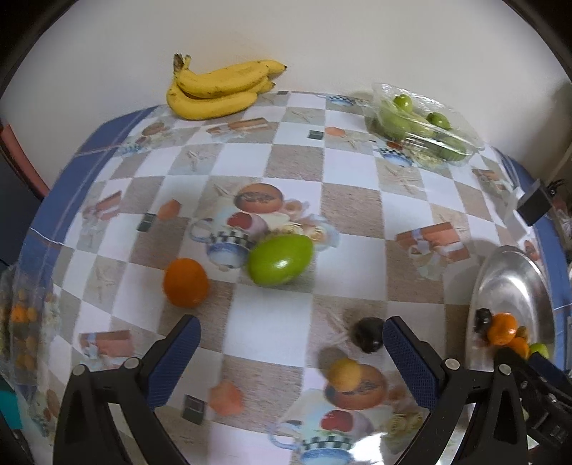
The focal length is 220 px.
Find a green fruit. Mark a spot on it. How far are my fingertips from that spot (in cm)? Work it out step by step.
Where the fingertips would meet: at (289, 309), depth ~ 13.1 cm
Green fruit: at (279, 259), depth ~ 15.8 cm
Ahead = object depth - fingertip depth = 15.8 - 13.1 = 2.7 cm
Right of the fingertips ~ -0.8 cm
Down from the fingertips ~ -2.9 cm
Total distance = sqrt(ahead**2 + right**2 + down**2) = sqrt(2.7**2 + (-0.8)**2 + (-2.9)**2) = 4.0 cm
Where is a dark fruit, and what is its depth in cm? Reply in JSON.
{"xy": [366, 331], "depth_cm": 14.5}
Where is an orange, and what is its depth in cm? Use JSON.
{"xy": [185, 281], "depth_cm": 14.9}
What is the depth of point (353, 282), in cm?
18.1
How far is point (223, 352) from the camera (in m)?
0.156
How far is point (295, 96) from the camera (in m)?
0.329
